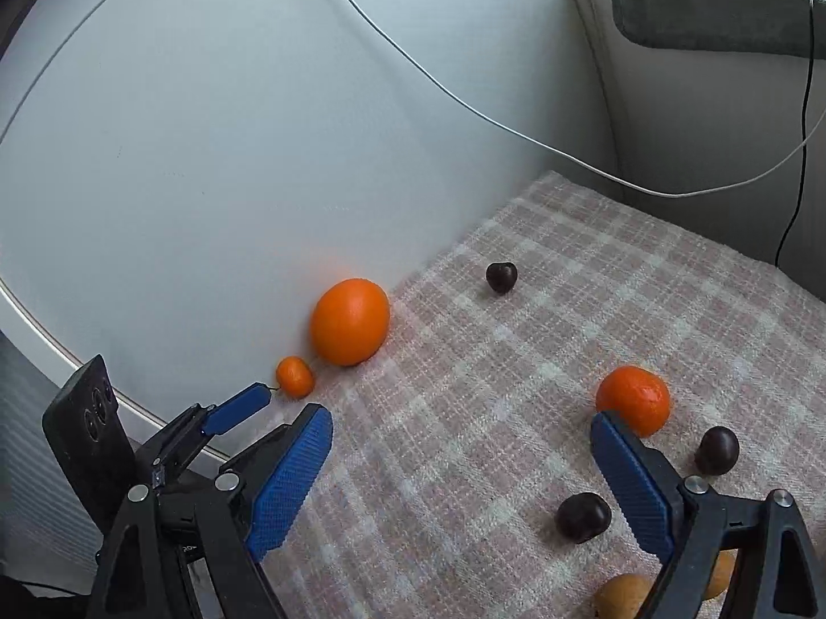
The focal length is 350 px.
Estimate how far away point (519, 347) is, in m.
0.236
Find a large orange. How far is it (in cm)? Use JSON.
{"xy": [349, 321], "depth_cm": 26.1}
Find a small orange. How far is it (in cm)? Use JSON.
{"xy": [631, 390], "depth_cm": 15.2}
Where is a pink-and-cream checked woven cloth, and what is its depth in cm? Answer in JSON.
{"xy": [422, 570], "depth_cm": 16.5}
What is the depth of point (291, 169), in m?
0.227
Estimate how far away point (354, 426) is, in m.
0.248
